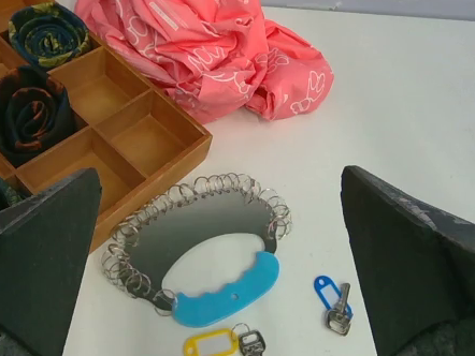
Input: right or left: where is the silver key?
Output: right
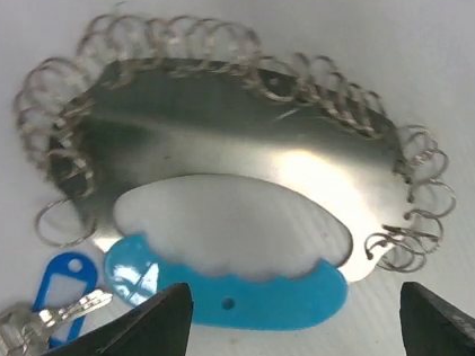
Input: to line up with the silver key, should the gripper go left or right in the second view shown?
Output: left
